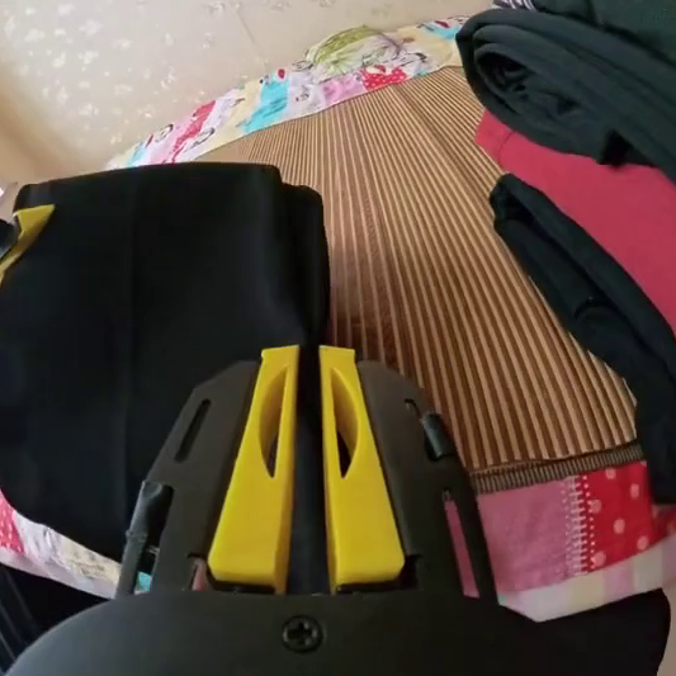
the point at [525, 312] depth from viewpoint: 24.7cm.
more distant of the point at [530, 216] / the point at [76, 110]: The point at [76, 110].
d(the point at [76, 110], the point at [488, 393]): 199.0cm.
